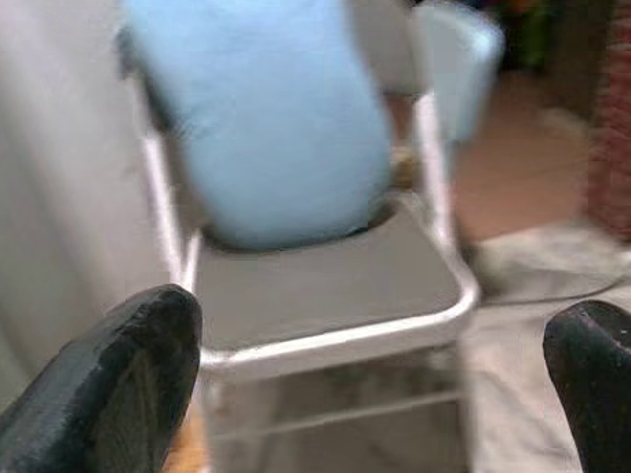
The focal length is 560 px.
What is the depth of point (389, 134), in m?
0.830
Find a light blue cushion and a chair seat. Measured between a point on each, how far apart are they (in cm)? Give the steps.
Light blue cushion: at (245, 44), depth ~ 76.3 cm
Chair seat: at (343, 280), depth ~ 76.7 cm
Gap across the image ~ 35.2 cm
Depth gap = 76.7 - 76.3 = 0.4 cm
Straight-line distance = sqrt(gap across the image**2 + depth gap**2) = sqrt(35.2**2 + 0.4**2) = 35.2 cm
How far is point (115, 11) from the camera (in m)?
0.849
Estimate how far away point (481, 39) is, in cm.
86.8
